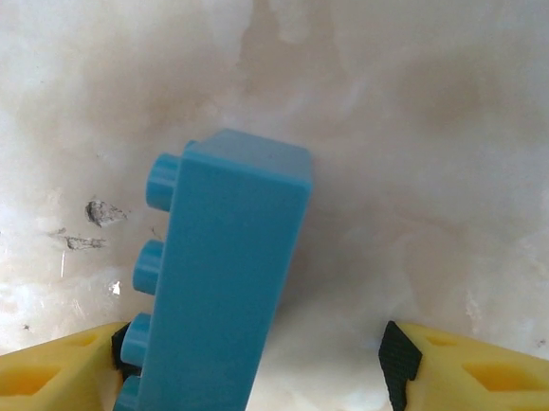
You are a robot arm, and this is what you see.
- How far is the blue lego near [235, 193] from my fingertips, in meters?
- About 0.050 m straight-line.
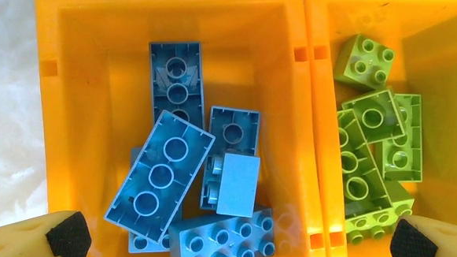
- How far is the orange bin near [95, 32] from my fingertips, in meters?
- About 0.129 m straight-line.
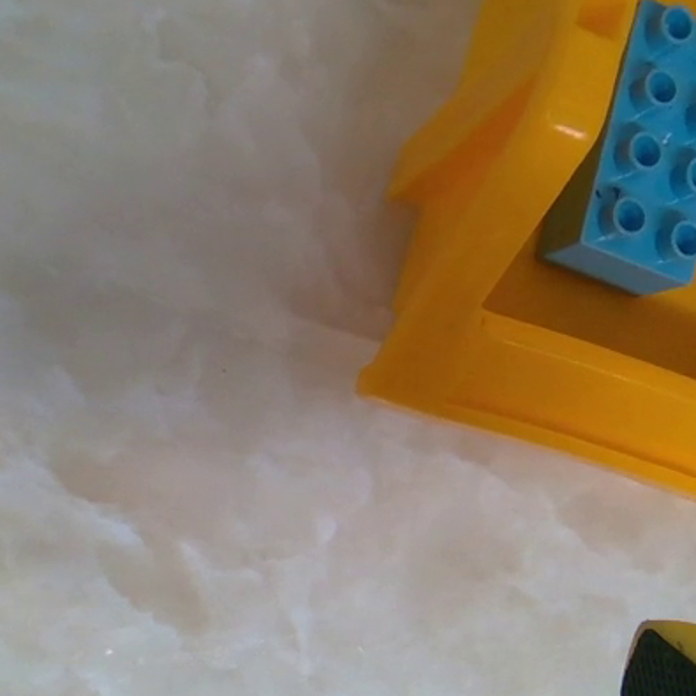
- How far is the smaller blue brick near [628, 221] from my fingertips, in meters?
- About 0.131 m straight-line.
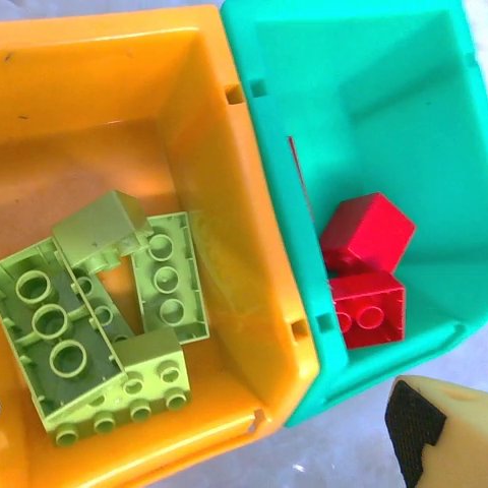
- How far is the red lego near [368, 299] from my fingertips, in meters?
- About 0.137 m straight-line.
